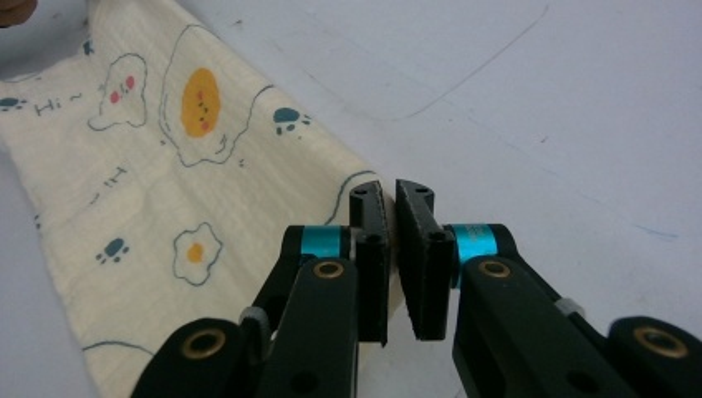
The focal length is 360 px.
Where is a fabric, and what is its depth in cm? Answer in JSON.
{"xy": [174, 160], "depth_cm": 21.0}
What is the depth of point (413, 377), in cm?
12.9
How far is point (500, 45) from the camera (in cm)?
20.3
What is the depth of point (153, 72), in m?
0.235
